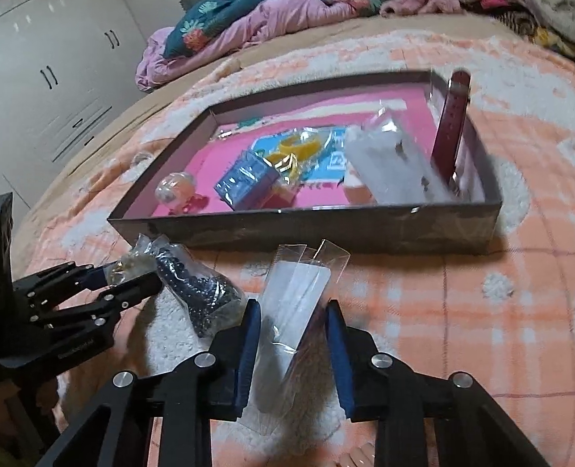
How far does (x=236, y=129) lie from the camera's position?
34.5 centimetres

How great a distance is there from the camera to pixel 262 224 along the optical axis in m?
0.158

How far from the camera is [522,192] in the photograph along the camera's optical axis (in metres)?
0.135

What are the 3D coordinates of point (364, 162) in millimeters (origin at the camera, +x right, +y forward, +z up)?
(45, 153, 42)

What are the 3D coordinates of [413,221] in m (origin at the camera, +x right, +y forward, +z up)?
(0.062, 0.125, 0.006)

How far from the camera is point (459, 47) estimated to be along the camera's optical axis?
39.9 centimetres

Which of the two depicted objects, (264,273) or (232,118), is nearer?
(264,273)

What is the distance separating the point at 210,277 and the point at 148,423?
4.11 inches

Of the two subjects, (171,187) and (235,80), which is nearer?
(171,187)

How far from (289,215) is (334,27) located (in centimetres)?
124.1

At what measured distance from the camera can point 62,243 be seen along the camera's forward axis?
0.336 m

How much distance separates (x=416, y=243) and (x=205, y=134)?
0.314 metres

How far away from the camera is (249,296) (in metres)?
0.168

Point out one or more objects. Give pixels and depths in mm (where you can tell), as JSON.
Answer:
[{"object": "blue pack", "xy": [246, 182], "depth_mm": 190}, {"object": "red strap", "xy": [452, 126], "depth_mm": 134}, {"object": "big grey box", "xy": [304, 229], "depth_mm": 152}, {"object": "clear flat bag", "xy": [293, 300]}]

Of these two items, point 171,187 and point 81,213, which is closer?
point 171,187

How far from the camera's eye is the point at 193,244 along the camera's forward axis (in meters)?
0.202

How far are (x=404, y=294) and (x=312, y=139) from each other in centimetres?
15.7

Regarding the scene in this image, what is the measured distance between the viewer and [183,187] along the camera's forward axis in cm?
22.5
